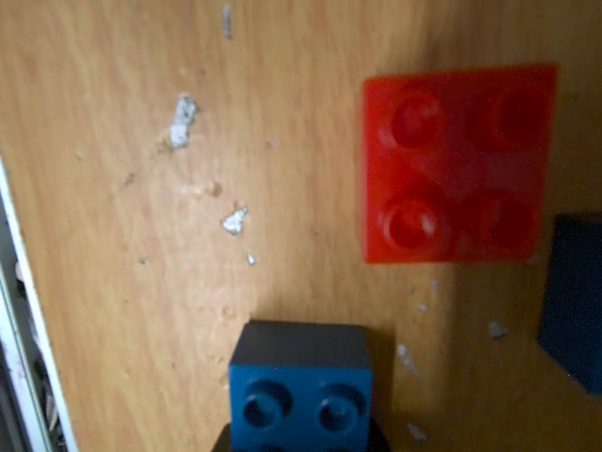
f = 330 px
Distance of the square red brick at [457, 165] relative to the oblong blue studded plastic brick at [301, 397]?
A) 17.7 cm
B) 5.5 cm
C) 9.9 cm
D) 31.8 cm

B) 5.5 cm

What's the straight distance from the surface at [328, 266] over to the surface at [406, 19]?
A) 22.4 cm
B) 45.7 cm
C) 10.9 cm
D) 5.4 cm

D) 5.4 cm

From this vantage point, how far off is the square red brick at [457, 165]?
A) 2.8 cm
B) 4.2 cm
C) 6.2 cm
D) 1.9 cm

C) 6.2 cm

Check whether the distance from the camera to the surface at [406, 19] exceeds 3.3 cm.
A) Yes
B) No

A) Yes

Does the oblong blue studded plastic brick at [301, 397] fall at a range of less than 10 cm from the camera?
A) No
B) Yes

B) Yes

